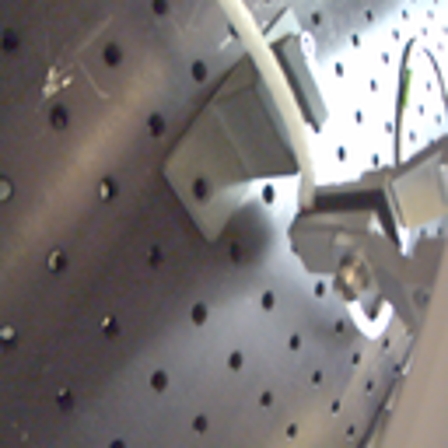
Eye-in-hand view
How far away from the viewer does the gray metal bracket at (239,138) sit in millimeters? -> 137 mm
